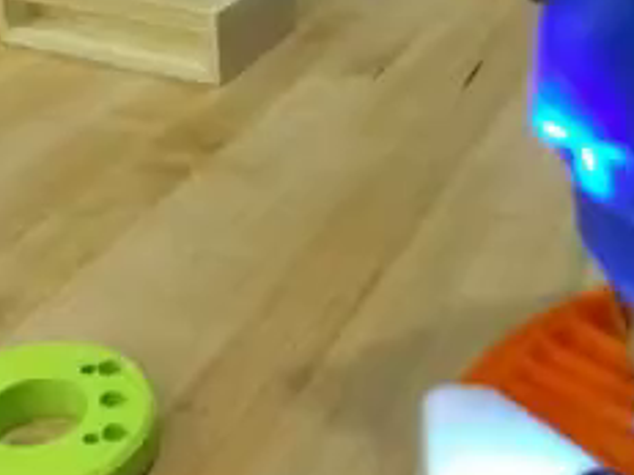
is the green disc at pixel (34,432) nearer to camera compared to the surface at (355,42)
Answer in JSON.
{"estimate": true}
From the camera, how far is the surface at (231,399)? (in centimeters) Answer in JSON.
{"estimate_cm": 41.4}
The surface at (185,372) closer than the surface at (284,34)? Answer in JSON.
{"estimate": true}
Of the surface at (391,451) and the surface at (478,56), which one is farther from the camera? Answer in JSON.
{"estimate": "surface at (478,56)"}
